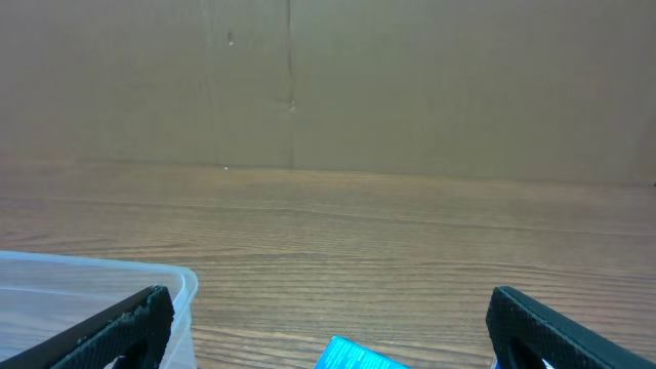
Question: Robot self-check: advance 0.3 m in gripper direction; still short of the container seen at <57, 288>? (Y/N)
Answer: N.

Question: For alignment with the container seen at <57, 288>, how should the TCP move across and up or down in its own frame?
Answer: 20.7 cm left; 10.9 cm down.

